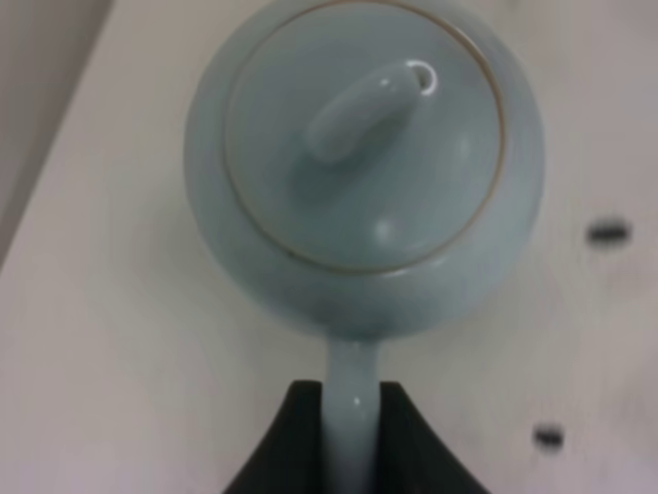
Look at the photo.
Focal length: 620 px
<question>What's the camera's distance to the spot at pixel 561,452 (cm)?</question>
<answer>23.7 cm, roughly.</answer>
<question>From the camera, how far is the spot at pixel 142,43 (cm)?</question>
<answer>The spot at pixel 142,43 sits about 33.1 cm away.</answer>
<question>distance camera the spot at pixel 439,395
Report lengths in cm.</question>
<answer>25.5 cm from the camera.</answer>
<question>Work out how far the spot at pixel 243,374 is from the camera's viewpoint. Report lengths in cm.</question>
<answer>I'd say 28.8 cm.</answer>
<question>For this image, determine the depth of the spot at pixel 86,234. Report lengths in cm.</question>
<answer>About 33.2 cm from the camera.</answer>
